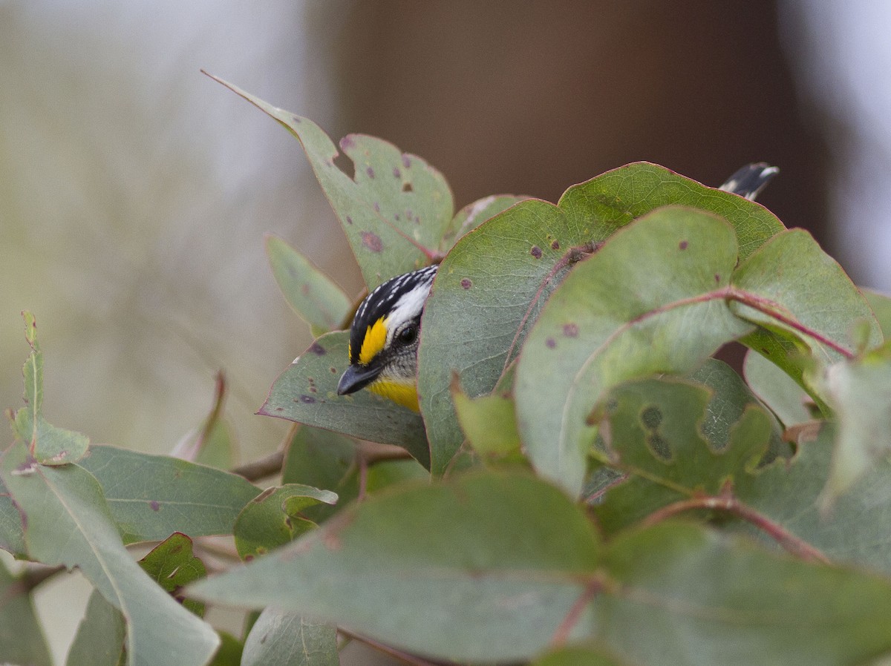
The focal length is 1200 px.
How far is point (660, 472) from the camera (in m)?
0.209
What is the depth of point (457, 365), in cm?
23.8
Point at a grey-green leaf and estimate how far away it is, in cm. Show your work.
Position in the image: (624, 330)
Edges: (525, 443), (717, 218)
Span in pixels = sqrt((717 - 525)^2 + (443 - 218)^2) = 296 px
Actual span: about 5.2 cm
Depth = focal length * actual span / span in pixels = 1200 * 5.2 / 296 = 21.1 cm
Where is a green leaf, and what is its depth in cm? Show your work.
Position in the image: (530, 271)
Edges: (418, 363), (680, 176)
Span in pixels = sqrt((680 - 418)^2 + (363 - 176)^2) = 322 px
Actual span: about 6.5 cm
Depth = focal length * actual span / span in pixels = 1200 * 6.5 / 322 = 24.2 cm
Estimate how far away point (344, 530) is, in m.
0.183
